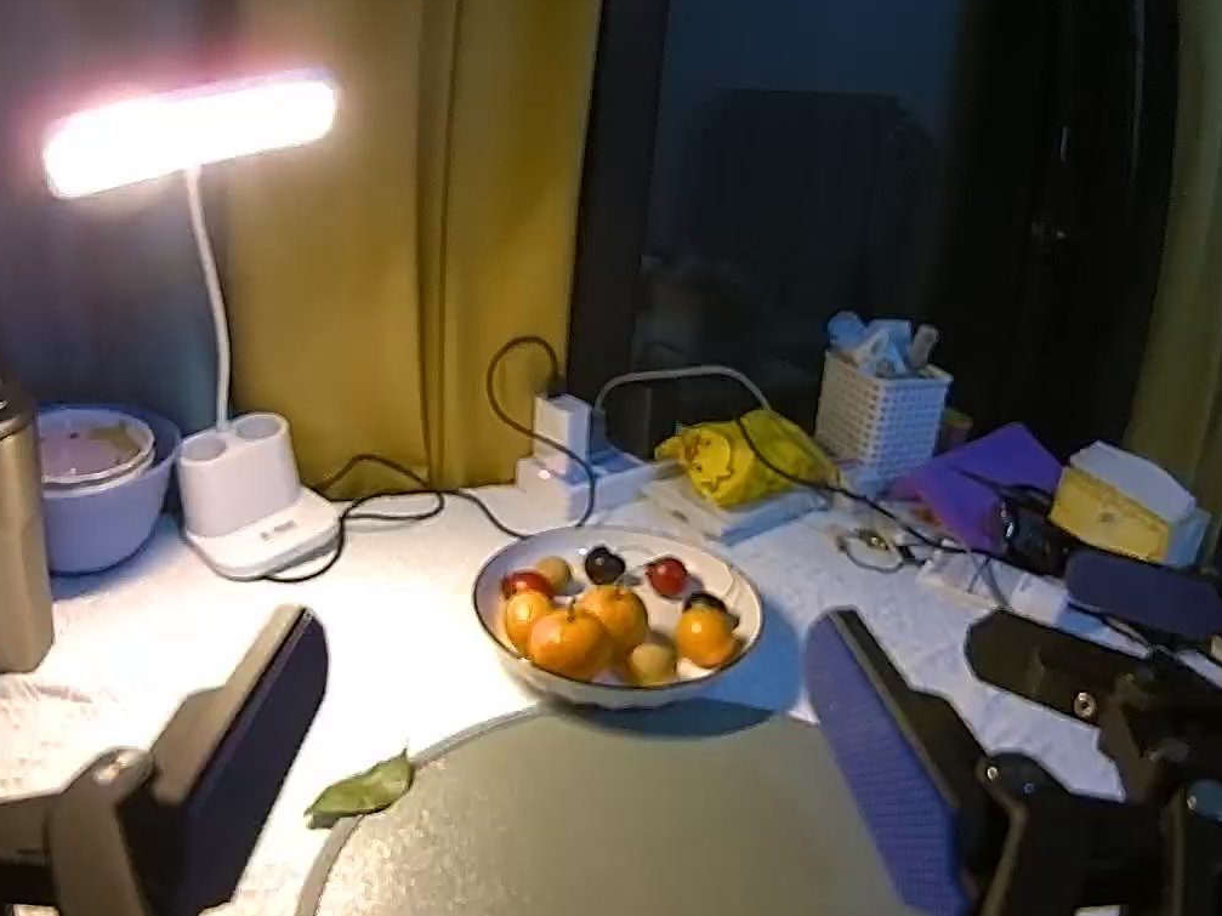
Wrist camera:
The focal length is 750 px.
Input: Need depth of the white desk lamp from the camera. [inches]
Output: Maybe 19 in.
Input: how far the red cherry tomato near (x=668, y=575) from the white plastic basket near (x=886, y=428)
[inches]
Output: It comes to 11 in.
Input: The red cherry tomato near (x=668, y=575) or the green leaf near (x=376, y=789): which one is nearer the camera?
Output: Should be the green leaf.
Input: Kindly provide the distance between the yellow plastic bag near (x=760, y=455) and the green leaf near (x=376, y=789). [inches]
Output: Around 15 in.
